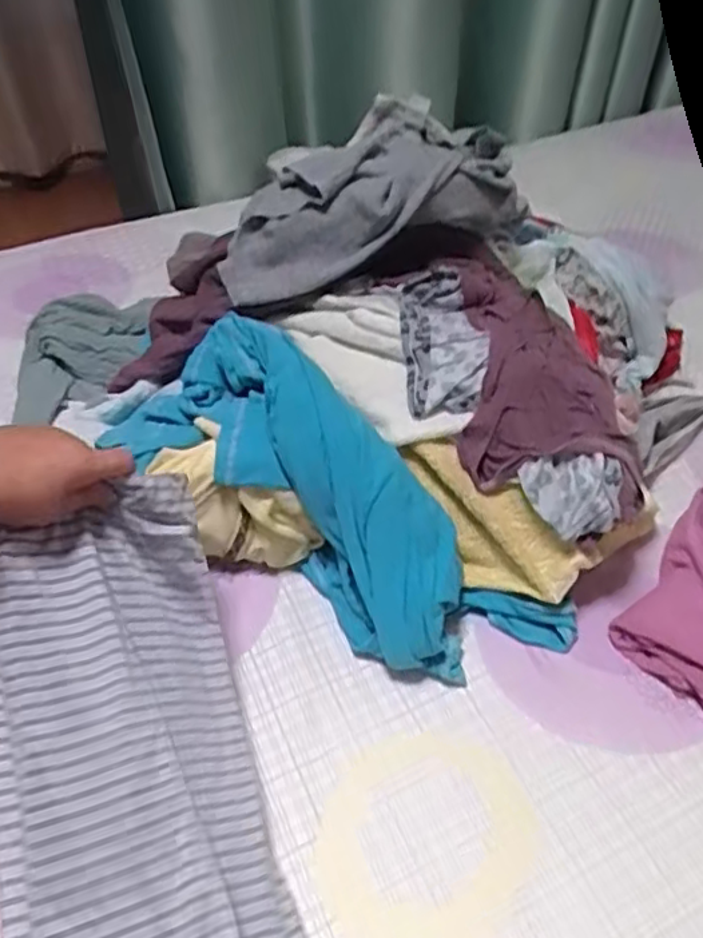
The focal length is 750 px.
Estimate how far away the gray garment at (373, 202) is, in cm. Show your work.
Endpoints: (219, 266), (510, 167)
Physical span: about 32.0 cm
Apparent span = sqrt((510 - 219)^2 + (266 - 167)^2) = 307 px
Distance = focal length * physical span / apparent span = 750 * 32.0 / 307 = 78.2 cm
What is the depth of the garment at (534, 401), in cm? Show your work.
Endpoints: (484, 255), (485, 493)
Physical span: about 23.1 cm
Apparent span = sqrt((485 - 484)^2 + (493 - 255)^2) = 238 px
Distance = focal length * physical span / apparent span = 750 * 23.1 / 238 = 72.8 cm
